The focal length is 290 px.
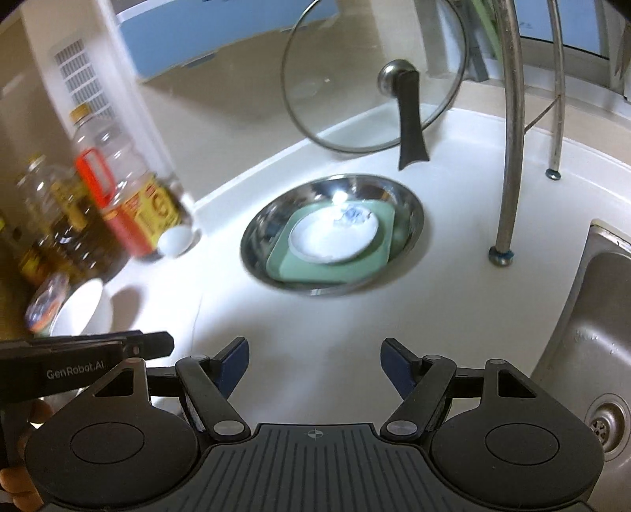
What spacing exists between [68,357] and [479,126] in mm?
622

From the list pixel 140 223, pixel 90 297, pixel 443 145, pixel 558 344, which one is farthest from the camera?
pixel 443 145

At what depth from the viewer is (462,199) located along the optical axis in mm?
354

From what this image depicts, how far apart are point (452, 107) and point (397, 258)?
40.8 cm

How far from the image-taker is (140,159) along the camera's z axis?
15.47 inches

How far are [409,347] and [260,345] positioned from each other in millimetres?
140

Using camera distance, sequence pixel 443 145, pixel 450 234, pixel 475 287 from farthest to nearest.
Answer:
pixel 443 145 > pixel 450 234 > pixel 475 287

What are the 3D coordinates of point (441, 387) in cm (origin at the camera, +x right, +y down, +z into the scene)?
(3.6, 3.2, 7.3)

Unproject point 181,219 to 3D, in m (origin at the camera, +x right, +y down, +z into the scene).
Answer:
(-0.240, -0.095, 0.492)

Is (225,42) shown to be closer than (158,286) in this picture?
Yes

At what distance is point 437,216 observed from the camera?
34.3cm

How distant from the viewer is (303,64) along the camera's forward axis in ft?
1.335

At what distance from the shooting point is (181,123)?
1.141ft

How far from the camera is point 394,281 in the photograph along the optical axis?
292mm

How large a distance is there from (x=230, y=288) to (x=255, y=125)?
10.23 inches

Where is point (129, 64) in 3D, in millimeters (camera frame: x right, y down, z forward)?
(-211, -237, 224)

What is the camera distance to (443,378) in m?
0.078

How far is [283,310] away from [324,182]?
0.644 ft

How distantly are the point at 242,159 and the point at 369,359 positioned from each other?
1.166 ft

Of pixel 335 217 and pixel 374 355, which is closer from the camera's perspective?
pixel 374 355

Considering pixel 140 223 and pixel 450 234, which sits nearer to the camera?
pixel 450 234

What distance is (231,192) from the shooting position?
1.431ft

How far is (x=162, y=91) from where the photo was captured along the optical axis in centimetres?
30.7
